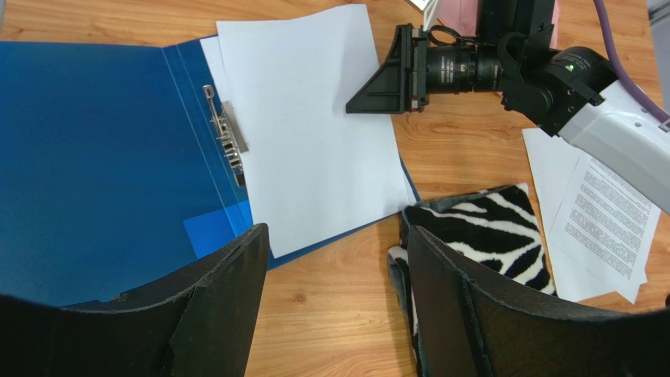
Prompt: does the royal-blue folder fall within 200mm of gripper tips
(1) Yes
(2) No
Response: 2

Prompt: what's the side-to-side gap from the fingers to the zebra-striped cloth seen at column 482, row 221
(1) left by 200mm
(2) right by 200mm
Response: 2

Prompt: Would moving the gripper 330mm in its pointing direction leave it still before the zebra-striped cloth?
(1) No
(2) Yes
Response: 1

